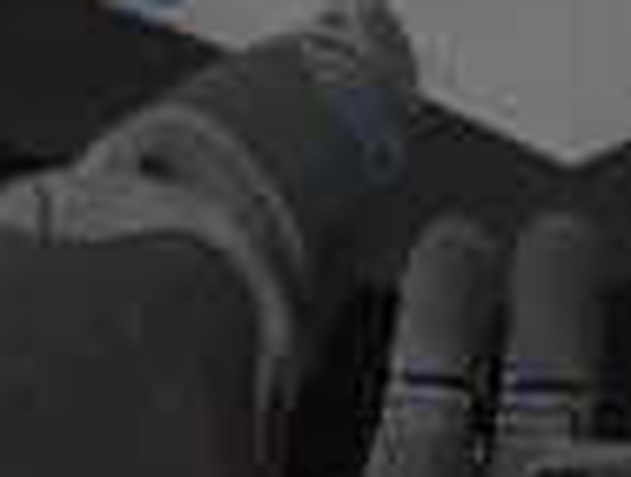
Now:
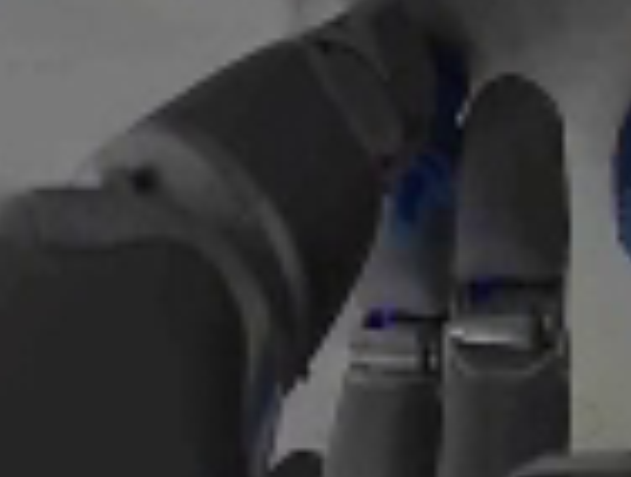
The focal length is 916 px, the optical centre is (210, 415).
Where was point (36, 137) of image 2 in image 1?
out of view
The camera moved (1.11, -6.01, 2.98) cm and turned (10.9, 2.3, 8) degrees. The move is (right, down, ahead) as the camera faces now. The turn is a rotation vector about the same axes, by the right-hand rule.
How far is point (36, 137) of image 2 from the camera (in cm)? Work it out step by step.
Same point in image 1: out of view, so can't triangulate
Depth ≈ 16.8 cm
